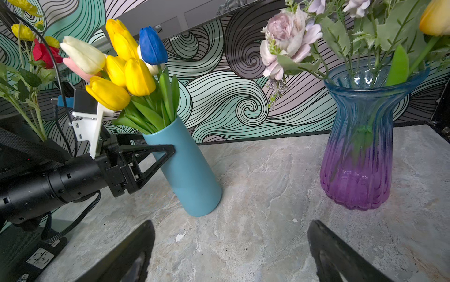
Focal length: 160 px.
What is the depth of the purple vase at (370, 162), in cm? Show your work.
Actual span ≈ 20.6 cm
Opposite edges: (368, 209), (376, 76)
Span in the image = √((376 − 368)² + (209 − 76)²) = 133 px
Depth = focal length × actual span ÷ span in the image = 160 × 20.6 ÷ 133 = 24.8 cm
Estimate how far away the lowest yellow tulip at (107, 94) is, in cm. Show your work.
Actual span ≈ 3.0 cm
Opposite edges: (102, 104), (113, 83)
Span in the image = √((113 − 102)² + (104 − 83)²) = 24 px
Depth = focal length × actual span ÷ span in the image = 160 × 3.0 ÷ 24 = 20.0 cm
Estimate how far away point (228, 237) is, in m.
0.323
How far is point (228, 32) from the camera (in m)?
0.432
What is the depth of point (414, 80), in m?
0.166
